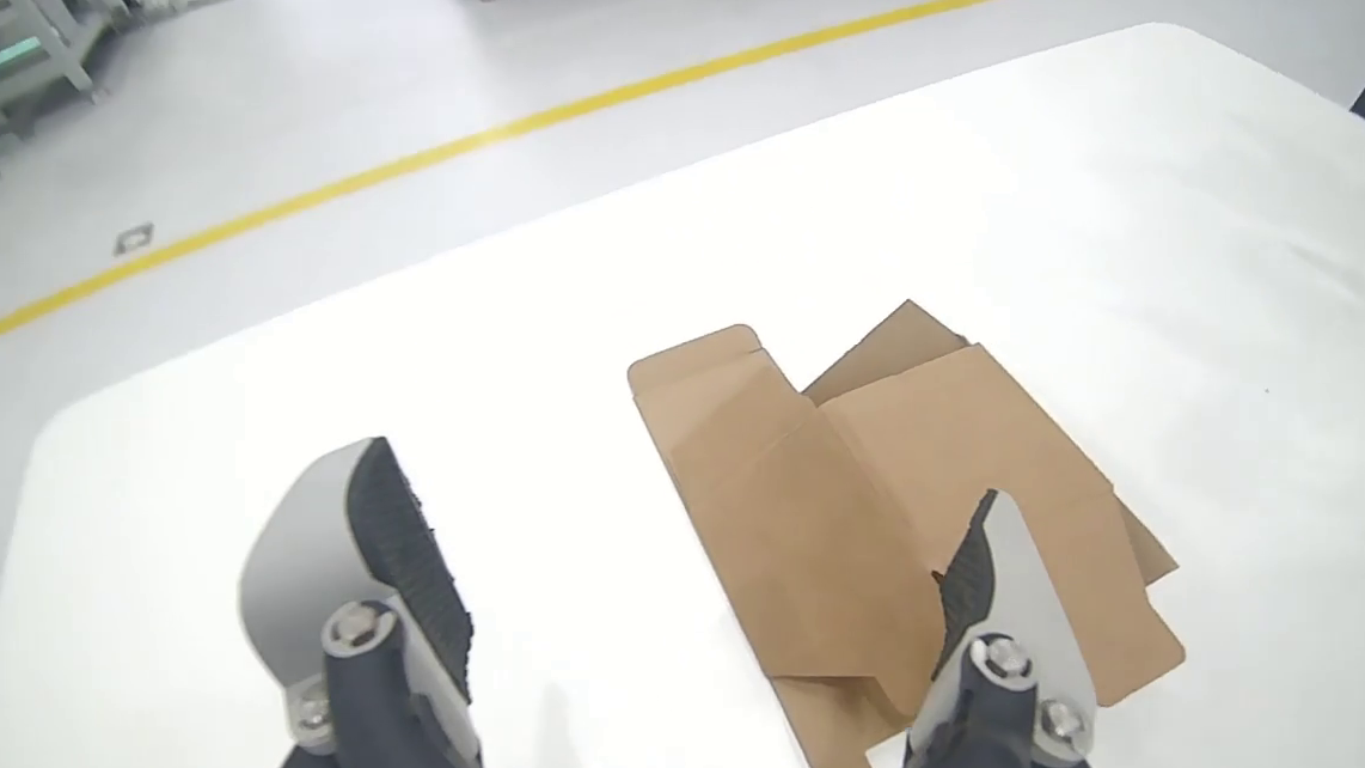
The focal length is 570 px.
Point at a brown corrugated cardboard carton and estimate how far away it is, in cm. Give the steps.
Location: (828, 500)
Endpoints: (730, 600), (1070, 440)
Size in the image = √((1070 - 730)² + (600 - 440)²) = 376 px
True size ≈ 14.6 cm
Depth = focal length · true size / size in the image = 570 · 14.6 / 376 = 22.1 cm
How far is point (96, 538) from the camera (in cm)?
29.4
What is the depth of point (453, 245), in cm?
142.9
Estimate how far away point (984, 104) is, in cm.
43.5
